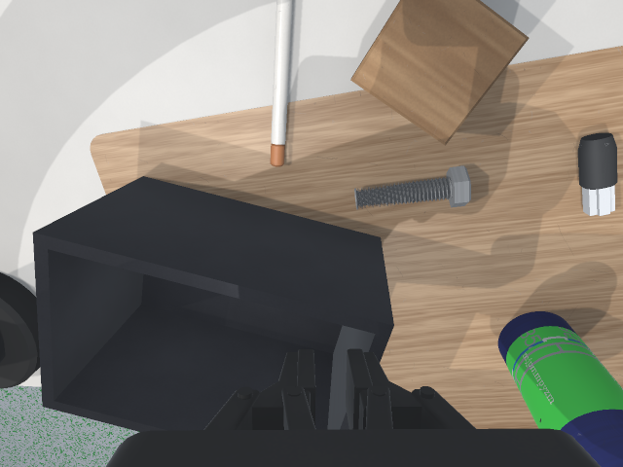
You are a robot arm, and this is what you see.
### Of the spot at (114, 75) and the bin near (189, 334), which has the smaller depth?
The spot at (114, 75).

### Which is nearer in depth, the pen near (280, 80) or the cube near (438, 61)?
The cube.

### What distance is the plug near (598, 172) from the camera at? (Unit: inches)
7.5 inches.

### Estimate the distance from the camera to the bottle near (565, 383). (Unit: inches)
7.4 inches.

